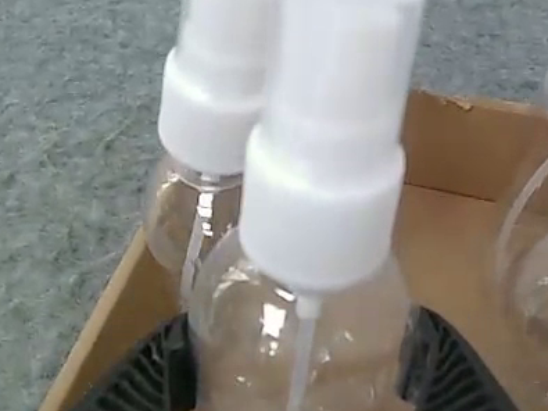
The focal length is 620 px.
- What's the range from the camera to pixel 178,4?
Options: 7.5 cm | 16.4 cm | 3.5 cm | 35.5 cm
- 35.5 cm
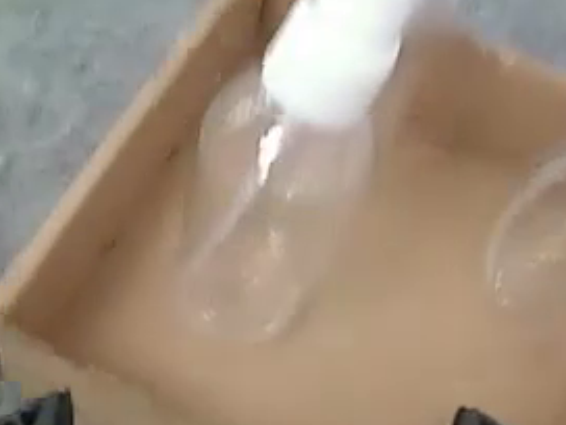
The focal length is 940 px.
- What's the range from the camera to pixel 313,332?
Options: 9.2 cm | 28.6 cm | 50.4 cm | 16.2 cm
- 28.6 cm
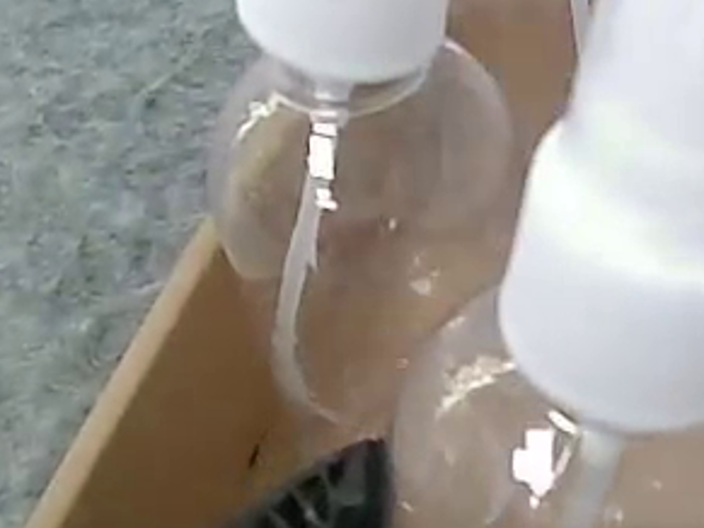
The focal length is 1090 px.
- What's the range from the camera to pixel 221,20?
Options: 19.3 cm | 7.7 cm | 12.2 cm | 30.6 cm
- 30.6 cm
